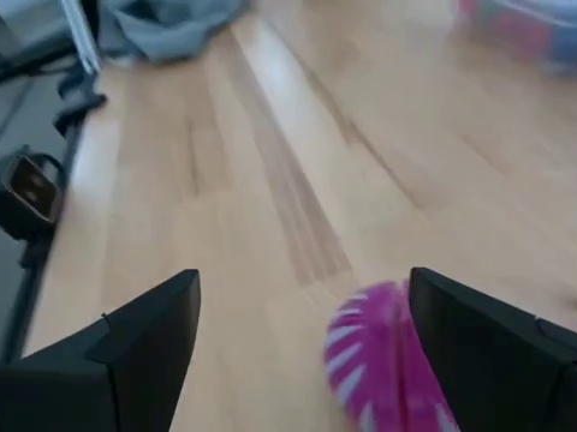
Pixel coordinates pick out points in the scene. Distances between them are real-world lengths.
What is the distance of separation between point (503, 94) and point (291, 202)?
15.8cm

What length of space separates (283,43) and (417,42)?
142mm

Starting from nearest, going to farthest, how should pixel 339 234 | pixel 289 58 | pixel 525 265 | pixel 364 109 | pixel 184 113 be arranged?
pixel 525 265, pixel 339 234, pixel 364 109, pixel 184 113, pixel 289 58

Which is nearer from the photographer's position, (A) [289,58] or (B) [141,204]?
(B) [141,204]

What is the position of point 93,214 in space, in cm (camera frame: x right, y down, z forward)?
(-14.7, -0.1, 28.3)

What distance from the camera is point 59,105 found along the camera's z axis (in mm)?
456

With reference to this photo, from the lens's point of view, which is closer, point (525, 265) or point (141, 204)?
point (525, 265)

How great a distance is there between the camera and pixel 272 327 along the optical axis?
0.183 metres

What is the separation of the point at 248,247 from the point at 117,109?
279 millimetres

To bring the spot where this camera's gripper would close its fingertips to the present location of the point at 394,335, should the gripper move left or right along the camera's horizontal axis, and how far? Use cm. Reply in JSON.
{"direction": "right", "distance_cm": 2.9}

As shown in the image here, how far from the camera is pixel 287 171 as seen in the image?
0.262 meters

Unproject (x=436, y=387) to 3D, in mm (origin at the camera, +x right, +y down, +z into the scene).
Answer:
(43, 50, 115)

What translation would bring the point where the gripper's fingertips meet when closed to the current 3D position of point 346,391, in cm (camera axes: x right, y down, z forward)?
(1.5, 3.8, 1.6)

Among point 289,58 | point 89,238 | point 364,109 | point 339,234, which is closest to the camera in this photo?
point 339,234

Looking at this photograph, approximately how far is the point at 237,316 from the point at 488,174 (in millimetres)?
154

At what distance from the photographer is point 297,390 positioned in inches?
6.28

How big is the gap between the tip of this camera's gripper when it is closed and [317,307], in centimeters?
8.0

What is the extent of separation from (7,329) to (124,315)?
209mm

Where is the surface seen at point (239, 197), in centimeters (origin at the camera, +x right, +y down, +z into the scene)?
(-3.3, -1.2, 25.5)

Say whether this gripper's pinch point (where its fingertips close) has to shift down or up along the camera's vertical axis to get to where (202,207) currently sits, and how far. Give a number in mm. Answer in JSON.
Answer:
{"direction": "up", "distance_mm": 25}

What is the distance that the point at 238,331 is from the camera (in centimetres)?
18.5

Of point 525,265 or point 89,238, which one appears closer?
point 525,265

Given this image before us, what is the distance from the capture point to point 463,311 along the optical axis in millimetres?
82

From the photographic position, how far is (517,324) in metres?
0.073

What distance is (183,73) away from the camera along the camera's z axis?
1.403 ft

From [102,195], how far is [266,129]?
139 mm

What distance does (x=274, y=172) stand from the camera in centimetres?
26.5
